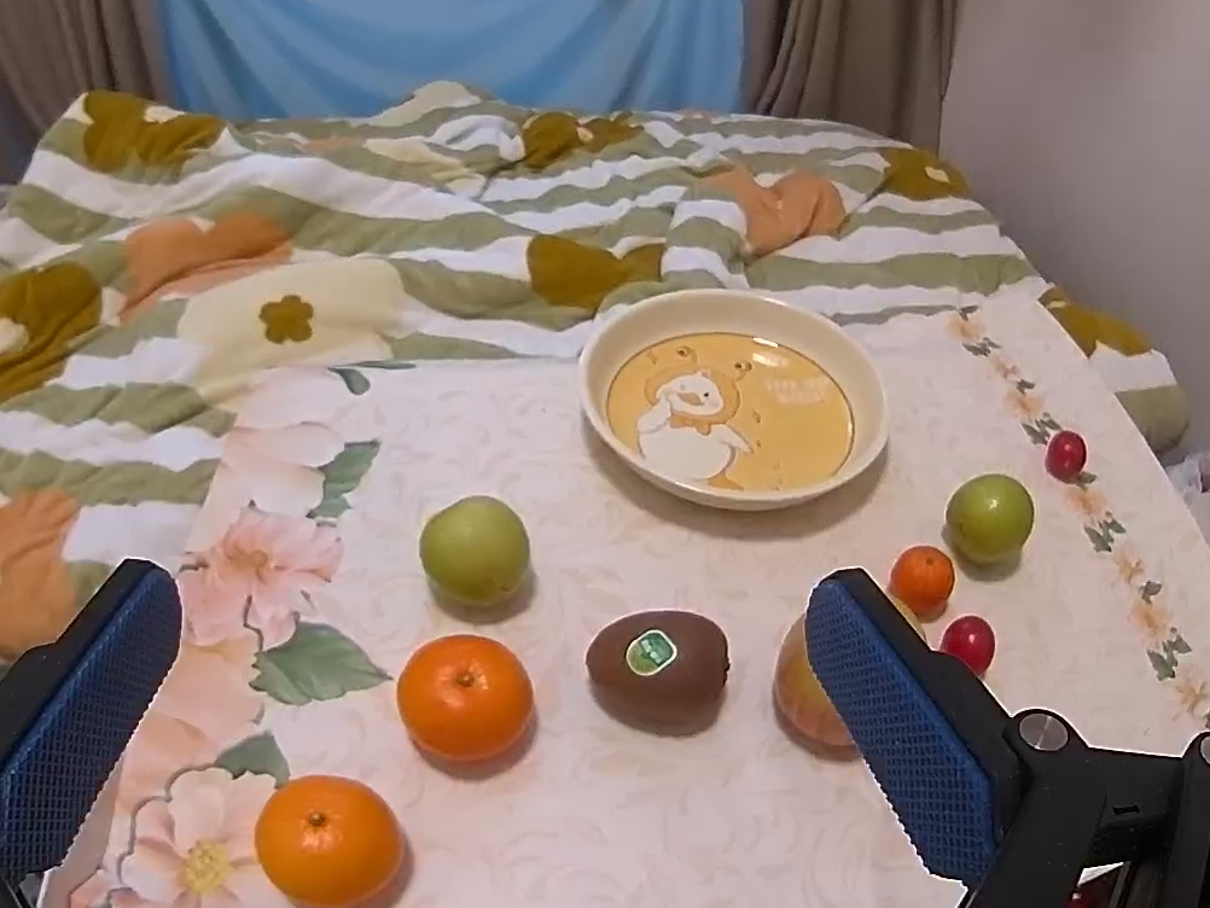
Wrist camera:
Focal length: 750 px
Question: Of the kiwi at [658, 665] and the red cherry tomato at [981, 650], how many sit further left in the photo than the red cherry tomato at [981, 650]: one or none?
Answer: One.

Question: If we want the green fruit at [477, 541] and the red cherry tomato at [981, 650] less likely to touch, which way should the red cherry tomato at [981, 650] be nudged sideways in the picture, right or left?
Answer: Right.

